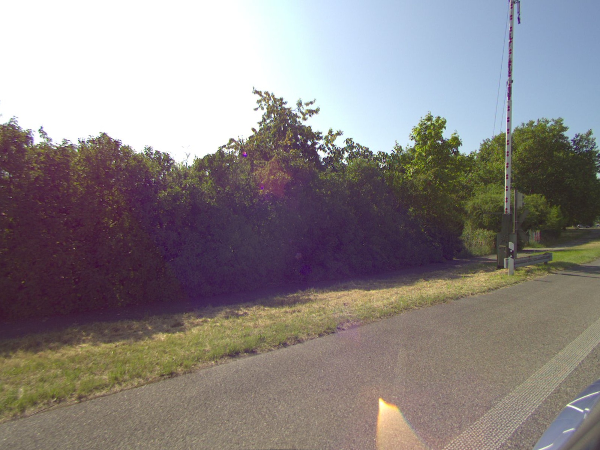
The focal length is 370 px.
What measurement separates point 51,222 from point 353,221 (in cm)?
995

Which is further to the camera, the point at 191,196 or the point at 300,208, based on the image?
the point at 300,208

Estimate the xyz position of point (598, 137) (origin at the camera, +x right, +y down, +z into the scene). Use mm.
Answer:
(40748, -11574, 53133)

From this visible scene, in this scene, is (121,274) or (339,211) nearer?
(121,274)

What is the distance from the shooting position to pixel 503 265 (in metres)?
14.0

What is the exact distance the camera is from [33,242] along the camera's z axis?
7166 mm

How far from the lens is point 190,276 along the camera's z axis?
897cm

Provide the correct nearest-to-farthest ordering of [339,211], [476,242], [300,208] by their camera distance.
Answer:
[300,208]
[339,211]
[476,242]

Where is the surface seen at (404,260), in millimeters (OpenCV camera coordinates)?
(4778, 1564, 17458)

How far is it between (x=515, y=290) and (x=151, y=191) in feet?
29.2

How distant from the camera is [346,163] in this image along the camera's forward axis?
61.2 ft

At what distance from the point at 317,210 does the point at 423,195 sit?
22.2ft

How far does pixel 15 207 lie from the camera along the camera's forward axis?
6842 millimetres

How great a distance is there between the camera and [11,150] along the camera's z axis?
7523 millimetres

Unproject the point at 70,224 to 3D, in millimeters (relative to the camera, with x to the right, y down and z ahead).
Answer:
(-5047, -7, 7911)

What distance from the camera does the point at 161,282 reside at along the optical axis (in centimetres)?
883

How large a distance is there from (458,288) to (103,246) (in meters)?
7.84

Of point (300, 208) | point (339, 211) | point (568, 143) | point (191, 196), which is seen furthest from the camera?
point (568, 143)

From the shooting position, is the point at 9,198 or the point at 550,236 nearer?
the point at 9,198

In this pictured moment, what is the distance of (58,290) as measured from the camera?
281 inches

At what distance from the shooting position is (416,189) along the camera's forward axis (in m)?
17.9

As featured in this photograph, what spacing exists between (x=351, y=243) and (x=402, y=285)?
13.1ft

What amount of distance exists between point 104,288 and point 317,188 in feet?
29.9
